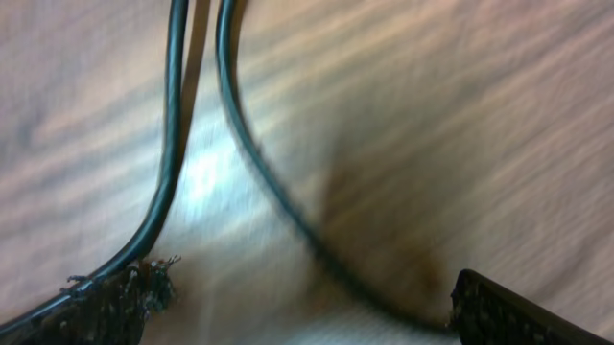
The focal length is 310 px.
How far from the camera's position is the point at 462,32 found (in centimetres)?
10.6

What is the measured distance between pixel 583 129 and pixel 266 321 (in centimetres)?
12.8

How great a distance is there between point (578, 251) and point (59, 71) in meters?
0.185

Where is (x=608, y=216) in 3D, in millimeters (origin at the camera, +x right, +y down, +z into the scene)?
(107, 16, 108)

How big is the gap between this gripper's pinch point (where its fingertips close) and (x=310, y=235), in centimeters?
1.6

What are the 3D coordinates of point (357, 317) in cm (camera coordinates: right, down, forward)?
(1.8, 4.9, 10.3)

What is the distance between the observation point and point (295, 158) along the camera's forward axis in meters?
0.103

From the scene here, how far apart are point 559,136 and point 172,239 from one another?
136 mm

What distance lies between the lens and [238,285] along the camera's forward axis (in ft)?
0.332

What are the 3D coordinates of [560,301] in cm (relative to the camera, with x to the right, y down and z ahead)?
(8.9, 4.5, 10.7)

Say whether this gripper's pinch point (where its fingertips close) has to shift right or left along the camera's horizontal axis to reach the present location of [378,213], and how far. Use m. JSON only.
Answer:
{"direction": "right", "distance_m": 0.025}

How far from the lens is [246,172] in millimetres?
102

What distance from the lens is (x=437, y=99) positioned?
0.106 meters

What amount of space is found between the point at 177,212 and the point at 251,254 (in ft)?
0.090

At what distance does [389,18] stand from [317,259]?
0.085 m

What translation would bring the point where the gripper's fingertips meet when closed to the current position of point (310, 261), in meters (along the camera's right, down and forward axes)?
(0.002, -0.005, 0.008)

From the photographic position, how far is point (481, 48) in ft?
0.349

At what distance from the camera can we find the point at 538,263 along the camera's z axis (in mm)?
107

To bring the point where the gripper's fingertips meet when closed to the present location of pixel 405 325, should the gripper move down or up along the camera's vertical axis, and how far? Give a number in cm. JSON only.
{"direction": "down", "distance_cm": 1.7}

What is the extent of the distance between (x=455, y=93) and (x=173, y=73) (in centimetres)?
9.4

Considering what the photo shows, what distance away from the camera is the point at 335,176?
10.3cm

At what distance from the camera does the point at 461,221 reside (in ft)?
0.346
